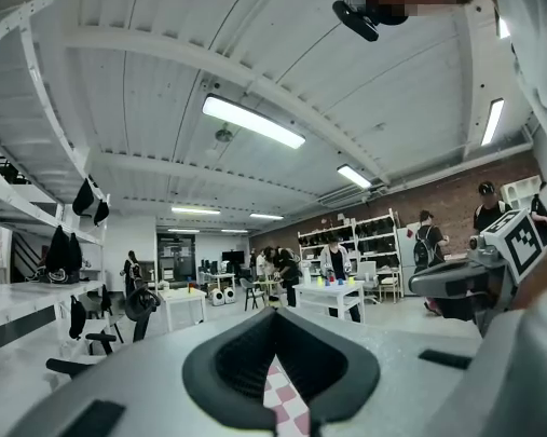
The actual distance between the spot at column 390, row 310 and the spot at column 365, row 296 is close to 87 cm.
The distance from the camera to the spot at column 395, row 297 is 266 cm.
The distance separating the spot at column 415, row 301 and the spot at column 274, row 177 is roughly 391 cm.
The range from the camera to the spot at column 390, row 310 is 236 cm.
